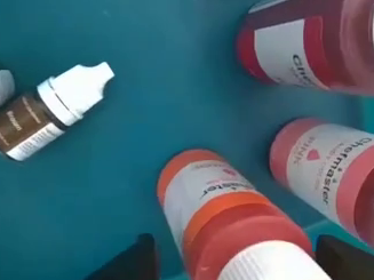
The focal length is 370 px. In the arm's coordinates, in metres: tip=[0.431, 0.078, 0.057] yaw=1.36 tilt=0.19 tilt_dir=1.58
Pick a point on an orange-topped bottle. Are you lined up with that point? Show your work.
Orange-topped bottle: at (236, 246)
Where the gripper would land: (240, 247)
Offset right in the picture ≈ -0.006 m
Offset up in the picture ≈ 0.010 m
Picture right, in the arm's axes = (cos(yaw), sin(yaw)) = (cos(1.36), sin(1.36)) = (0.209, 0.978)
Picture up, in the arm's axes = (-sin(yaw), cos(yaw)) = (-0.978, 0.209)
Move = offset right * picture right + offset up * picture up = -0.006 * (0.209, 0.978) + 0.010 * (-0.978, 0.209) = (-0.011, -0.004) m
Target = tip + move = (0.431, 0.078) + (-0.011, -0.004) = (0.420, 0.074) m
Distance to move = sqrt((-0.011)^2 + (-0.004)^2) = 0.012 m
Lined up (within 0.02 m)? 0.012 < 0.02, so yes
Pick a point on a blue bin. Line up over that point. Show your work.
Blue bin: at (8, 251)
Where the gripper would land: (240, 247)
Offset right in the picture ≈ -0.086 m
Offset up in the picture ≈ -0.028 m
Picture right, in the arm's axes = (cos(yaw), sin(yaw)) = (cos(1.36), sin(1.36)) = (0.209, 0.978)
Picture up, in the arm's axes = (-sin(yaw), cos(yaw)) = (-0.978, 0.209)
Move = offset right * picture right + offset up * picture up = -0.086 * (0.209, 0.978) + (-0.028) * (-0.978, 0.209) = (0.009, -0.090) m
Target = tip + move = (0.431, 0.078) + (0.009, -0.090) = (0.440, -0.012) m
Distance to move = sqrt(0.009^2 + (-0.090)^2) = 0.090 m
Lined up already (within 0.02 m)? 0.090 >= 0.02, so no
